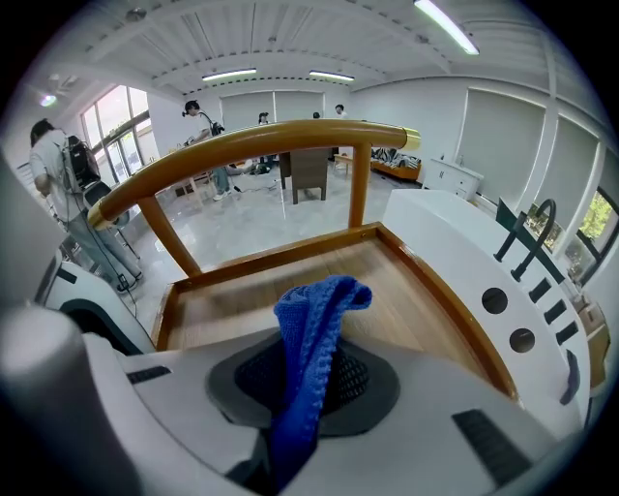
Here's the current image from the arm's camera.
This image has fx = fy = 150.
Query: Give me the depth of the cloth near column 314, row 330. Measure in millimeters. Answer in JSON.
Result: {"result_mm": 69}
Query: Pixel column 415, row 337 nearer to the lens than pixel column 248, row 195? Answer in JSON.
Result: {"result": true}
Query: Which of the two, the handle bar near column 252, row 146 or pixel column 304, row 219, is further from the camera? Answer in JSON.
Result: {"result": "pixel column 304, row 219"}
Query: pixel column 385, row 288 further than 60 millimeters from cam
Answer in JSON.
Result: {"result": true}
Query: I'd like the distance from the camera to pixel column 254, row 190. Measure in millimeters. Answer in JSON.
Result: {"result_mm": 2408}
